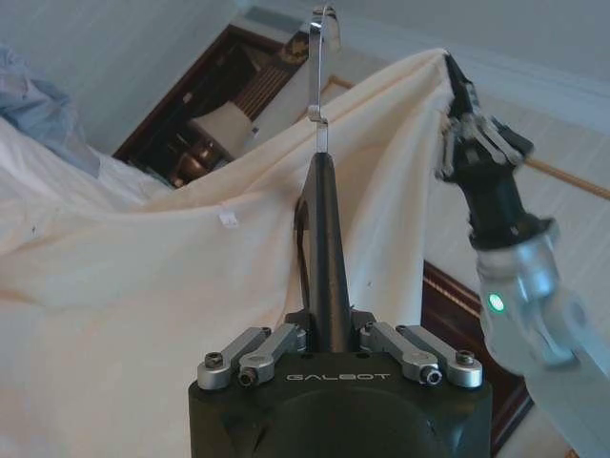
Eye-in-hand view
Q: Which is nearer to the camera, would you say: the spot at pixel [506, 176] or the spot at pixel [564, 122]?
A: The spot at pixel [506, 176]
Q: Looking from the camera, how much further away is the spot at pixel [163, 140] than the spot at pixel [586, 165], in centimetres?
A: About 174 cm
Q: Tell me the distance from the camera to the spot at pixel [403, 41]. In centimetres, please.
A: About 267 cm
Q: Check which of the spot at pixel [30, 164] and the spot at pixel [591, 184] is farther from the camera.
A: The spot at pixel [591, 184]
Q: The spot at pixel [591, 184] to the spot at pixel [163, 140], how far, in centimetres?
A: About 338 cm
